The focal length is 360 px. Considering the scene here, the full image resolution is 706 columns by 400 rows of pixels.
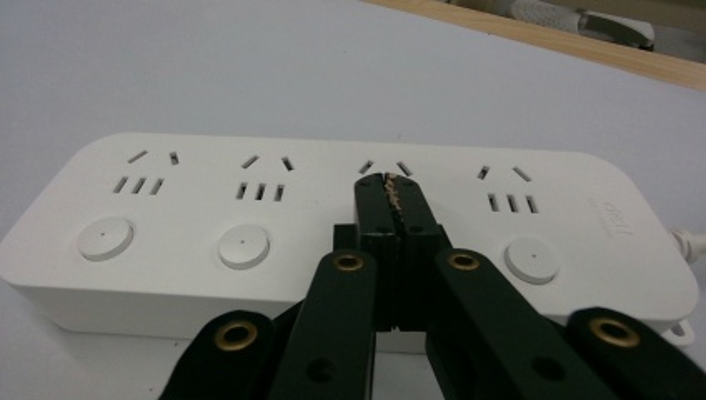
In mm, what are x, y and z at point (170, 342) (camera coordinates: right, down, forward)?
(-59, 46, 116)

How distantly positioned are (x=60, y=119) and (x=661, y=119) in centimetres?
34.3

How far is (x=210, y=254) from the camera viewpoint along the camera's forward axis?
0.342 feet

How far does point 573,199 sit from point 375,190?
0.241ft

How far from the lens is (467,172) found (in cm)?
13.0

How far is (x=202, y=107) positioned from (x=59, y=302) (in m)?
0.14

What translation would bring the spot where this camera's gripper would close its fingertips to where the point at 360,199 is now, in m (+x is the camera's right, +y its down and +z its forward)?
(-0.007, -0.007, -0.020)

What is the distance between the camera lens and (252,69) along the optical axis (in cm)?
24.7

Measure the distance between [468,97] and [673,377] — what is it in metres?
0.20

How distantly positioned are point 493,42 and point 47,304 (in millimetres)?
302

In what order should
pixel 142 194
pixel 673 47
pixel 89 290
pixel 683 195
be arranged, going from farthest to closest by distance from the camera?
pixel 673 47 > pixel 683 195 > pixel 142 194 > pixel 89 290

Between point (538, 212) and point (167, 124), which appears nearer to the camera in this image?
point (538, 212)

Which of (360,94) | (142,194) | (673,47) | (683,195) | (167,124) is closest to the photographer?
(142,194)

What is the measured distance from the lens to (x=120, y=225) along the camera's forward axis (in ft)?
0.36

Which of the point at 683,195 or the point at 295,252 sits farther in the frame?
the point at 683,195

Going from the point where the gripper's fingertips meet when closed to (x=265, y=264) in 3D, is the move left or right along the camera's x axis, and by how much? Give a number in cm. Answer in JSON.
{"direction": "left", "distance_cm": 3.3}

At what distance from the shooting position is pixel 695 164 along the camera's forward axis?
18.3 cm

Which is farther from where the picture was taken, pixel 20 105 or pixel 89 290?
pixel 20 105

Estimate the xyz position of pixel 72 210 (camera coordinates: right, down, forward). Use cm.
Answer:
(-8.9, 0.4, 11.4)

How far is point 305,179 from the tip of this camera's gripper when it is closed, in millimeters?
32

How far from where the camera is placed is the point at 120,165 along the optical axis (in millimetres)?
128

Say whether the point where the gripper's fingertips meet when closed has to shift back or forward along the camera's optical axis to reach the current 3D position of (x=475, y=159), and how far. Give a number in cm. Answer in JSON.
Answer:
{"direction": "forward", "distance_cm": 2.2}

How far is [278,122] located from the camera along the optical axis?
0.666ft

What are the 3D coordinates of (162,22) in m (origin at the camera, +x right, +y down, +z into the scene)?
(-0.159, -0.148, 0.300)

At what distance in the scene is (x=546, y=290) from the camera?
9.8 cm

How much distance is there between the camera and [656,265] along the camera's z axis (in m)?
0.10

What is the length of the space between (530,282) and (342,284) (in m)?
0.06
